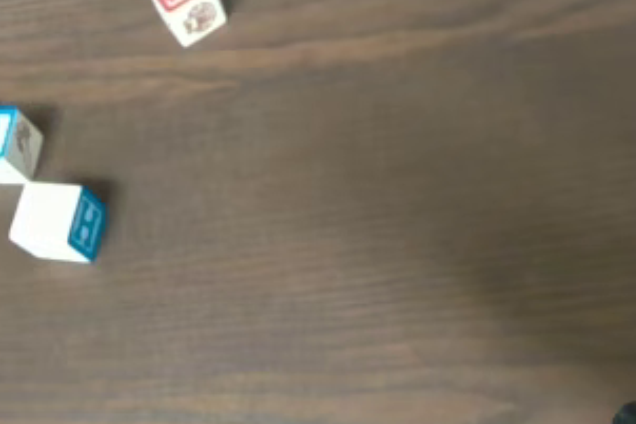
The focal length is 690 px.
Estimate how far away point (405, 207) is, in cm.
32.2
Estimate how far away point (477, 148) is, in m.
0.326
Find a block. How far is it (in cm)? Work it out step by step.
Pixel: (55, 230)
Edges: (17, 207), (103, 236)
Span in the image = √((103 − 17)² + (236 − 207)²) = 91 px
Actual span ≈ 4.3 cm
Distance = focal length × actual span / span in the image = 690 × 4.3 / 91 = 32.6 cm
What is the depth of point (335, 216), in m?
0.327
